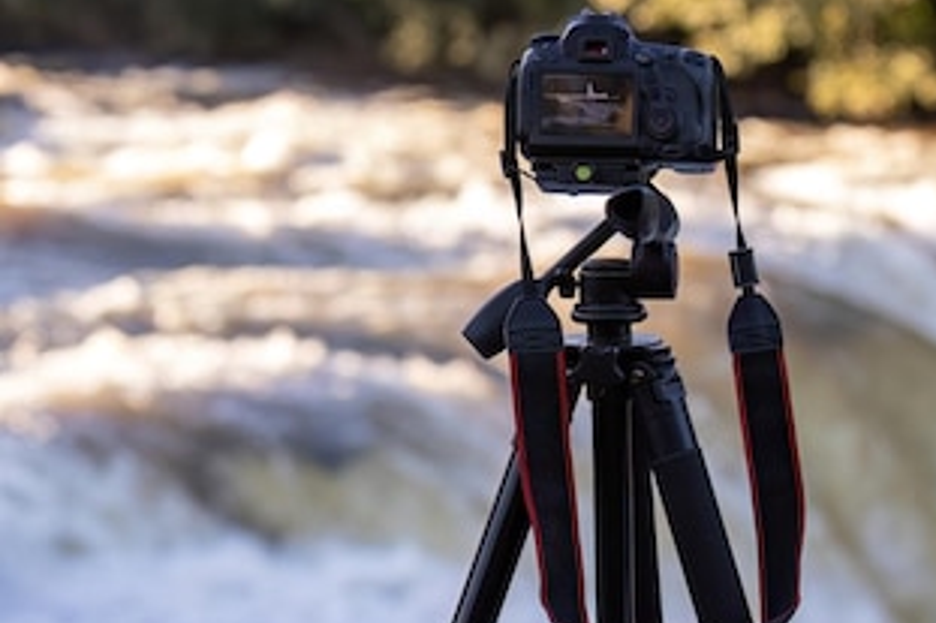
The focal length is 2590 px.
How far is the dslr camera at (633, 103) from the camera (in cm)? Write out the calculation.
Edge pixels: (509, 111), (728, 111)
Real size ≈ 20.4 cm
Size in pixels = 728 − 509 = 219 px
Distance = focal length × real size ÷ size in pixels = 2590 × 20.4 ÷ 219 = 241.3 cm
